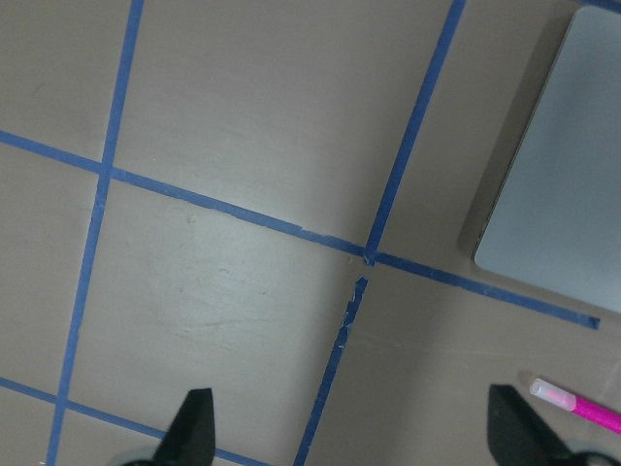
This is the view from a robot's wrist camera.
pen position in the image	(582, 408)
